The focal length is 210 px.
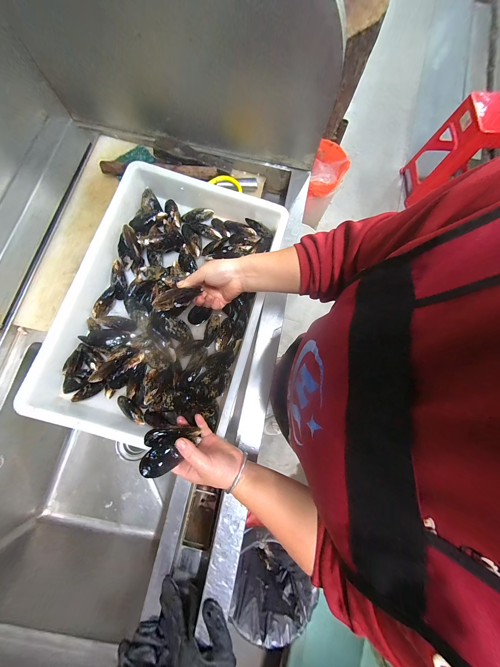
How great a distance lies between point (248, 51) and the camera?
16.20 inches

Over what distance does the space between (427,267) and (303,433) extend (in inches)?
7.60

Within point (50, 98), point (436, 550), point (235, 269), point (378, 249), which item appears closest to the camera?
point (436, 550)

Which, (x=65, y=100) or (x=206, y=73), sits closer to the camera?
(x=206, y=73)

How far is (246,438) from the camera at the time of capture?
46.2 centimetres

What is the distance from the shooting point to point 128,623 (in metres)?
0.419

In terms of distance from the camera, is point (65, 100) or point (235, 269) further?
point (65, 100)

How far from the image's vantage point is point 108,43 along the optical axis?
418mm

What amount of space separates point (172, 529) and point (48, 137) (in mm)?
950

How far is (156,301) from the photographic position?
14.16 inches

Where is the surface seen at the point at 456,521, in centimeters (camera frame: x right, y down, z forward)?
(13.0, 11.8, 13.2)

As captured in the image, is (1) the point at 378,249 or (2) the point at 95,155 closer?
(1) the point at 378,249

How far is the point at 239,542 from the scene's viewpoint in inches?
15.33

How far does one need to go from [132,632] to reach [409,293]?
741mm

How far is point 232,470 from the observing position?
31.8 centimetres

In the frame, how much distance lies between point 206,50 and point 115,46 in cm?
18.1

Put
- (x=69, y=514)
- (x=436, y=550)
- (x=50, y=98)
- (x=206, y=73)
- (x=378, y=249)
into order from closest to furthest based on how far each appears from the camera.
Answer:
(x=436, y=550) < (x=378, y=249) < (x=206, y=73) < (x=50, y=98) < (x=69, y=514)

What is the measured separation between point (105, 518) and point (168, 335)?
0.642 meters

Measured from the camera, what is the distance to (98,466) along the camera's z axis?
2.194 feet

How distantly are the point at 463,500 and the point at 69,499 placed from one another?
3.061 ft

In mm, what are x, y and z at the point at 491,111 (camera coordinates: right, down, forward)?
(1464, -1344, 1272)

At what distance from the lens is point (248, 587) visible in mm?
844

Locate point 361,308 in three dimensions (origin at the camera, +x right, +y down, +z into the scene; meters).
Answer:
(0.108, -0.024, 0.203)
